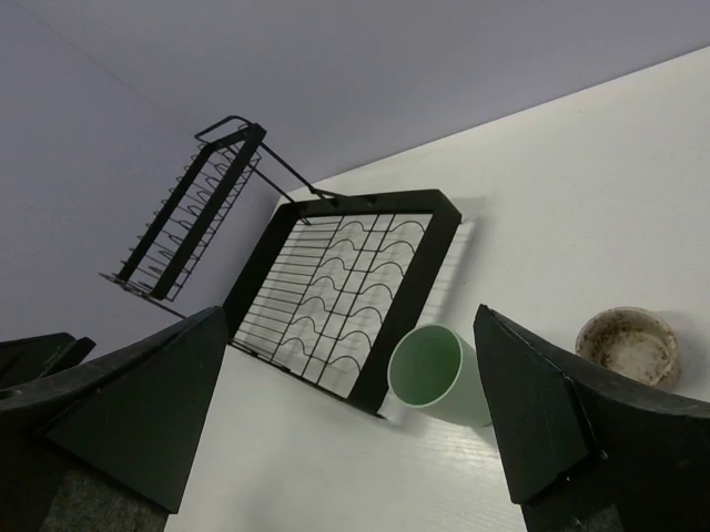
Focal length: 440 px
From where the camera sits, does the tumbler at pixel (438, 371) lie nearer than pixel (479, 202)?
Yes
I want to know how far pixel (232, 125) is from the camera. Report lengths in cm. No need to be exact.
Approx. 86 cm
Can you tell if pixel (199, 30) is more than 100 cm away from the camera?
No
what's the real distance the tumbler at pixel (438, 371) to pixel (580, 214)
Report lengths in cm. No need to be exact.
Approx. 23 cm
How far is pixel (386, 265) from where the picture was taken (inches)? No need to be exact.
Approx. 24 in
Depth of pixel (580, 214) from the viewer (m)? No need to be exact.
Approx. 0.48 m
